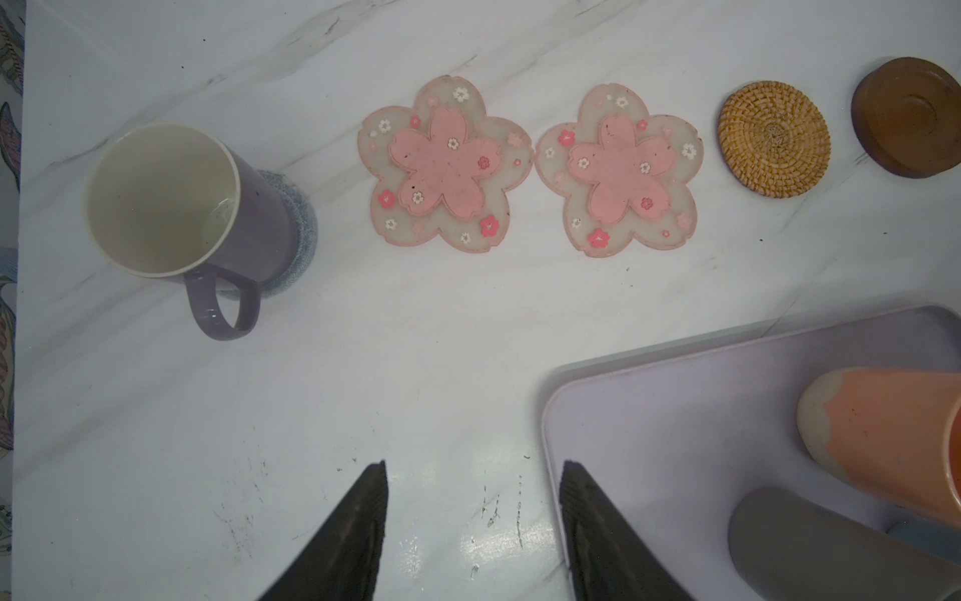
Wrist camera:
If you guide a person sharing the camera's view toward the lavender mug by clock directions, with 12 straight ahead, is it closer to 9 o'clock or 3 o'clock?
9 o'clock
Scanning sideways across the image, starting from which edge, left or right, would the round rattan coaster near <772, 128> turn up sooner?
right
